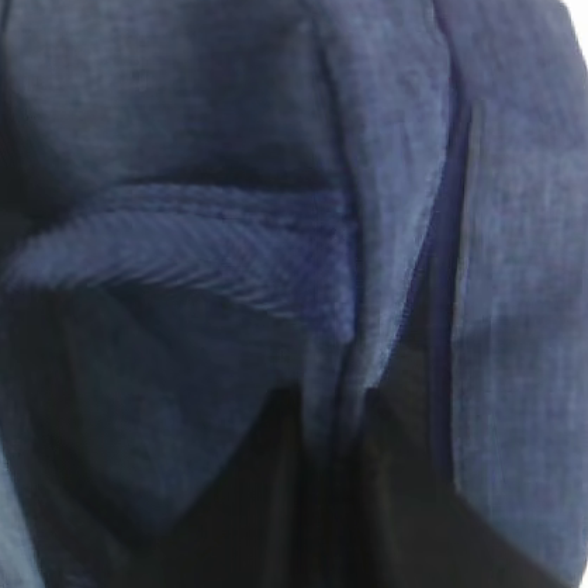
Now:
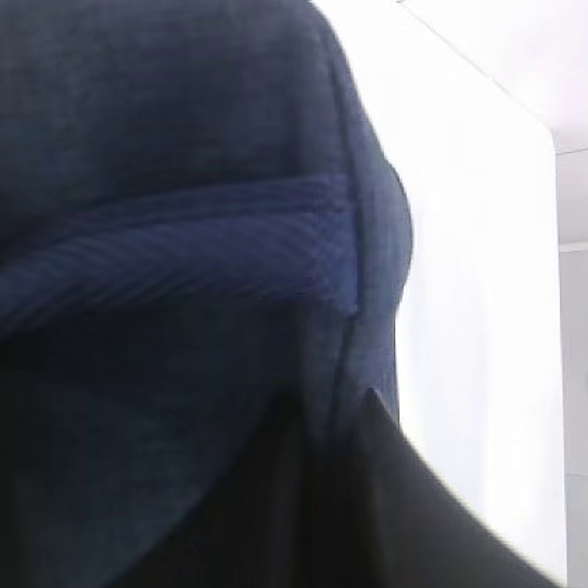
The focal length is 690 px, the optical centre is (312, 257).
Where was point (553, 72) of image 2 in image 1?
out of view
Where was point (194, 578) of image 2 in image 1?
on the gripper
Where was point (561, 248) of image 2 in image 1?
out of view
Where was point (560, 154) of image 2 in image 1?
out of view
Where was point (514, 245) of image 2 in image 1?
out of view
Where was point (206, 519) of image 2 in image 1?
on the gripper
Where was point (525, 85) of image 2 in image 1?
out of view
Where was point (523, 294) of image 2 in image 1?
out of view
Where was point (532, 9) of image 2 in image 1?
out of view
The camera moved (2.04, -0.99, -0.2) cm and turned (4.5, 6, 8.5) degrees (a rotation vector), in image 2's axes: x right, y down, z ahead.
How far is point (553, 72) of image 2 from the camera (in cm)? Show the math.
Match in image 1: out of view, so can't triangulate
Estimated depth ≈ 63.9 cm
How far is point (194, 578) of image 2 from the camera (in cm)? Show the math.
Match in image 1: it moves with the camera, so can't triangulate
Estimated depth ≈ 6.7 cm
